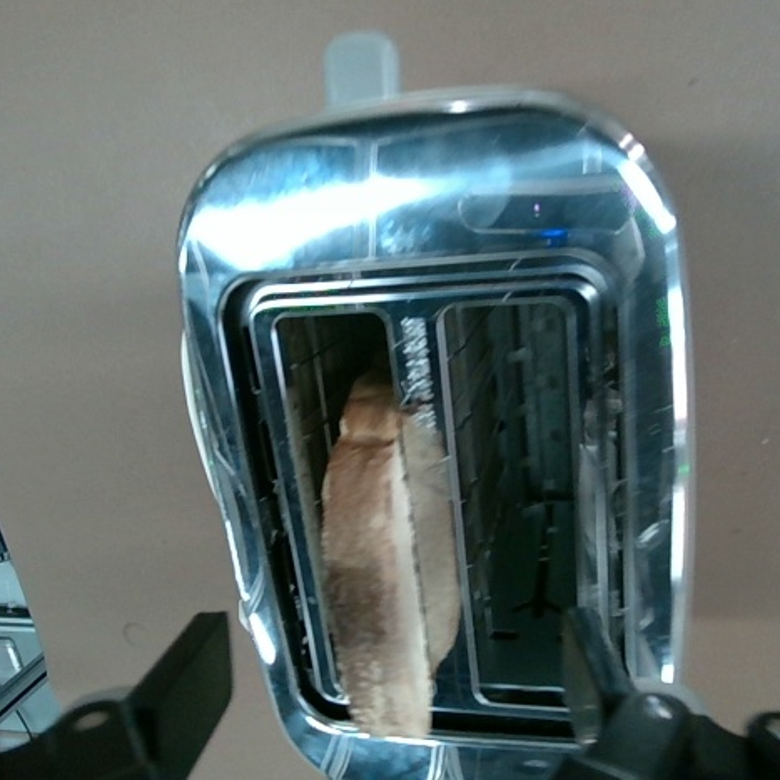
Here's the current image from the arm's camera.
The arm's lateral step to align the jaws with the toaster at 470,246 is 18mm to the right.
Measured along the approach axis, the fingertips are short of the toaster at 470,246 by 18mm.
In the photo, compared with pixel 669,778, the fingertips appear higher.
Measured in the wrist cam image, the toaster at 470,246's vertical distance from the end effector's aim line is 98mm up.
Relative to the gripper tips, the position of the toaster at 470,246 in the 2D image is higher.
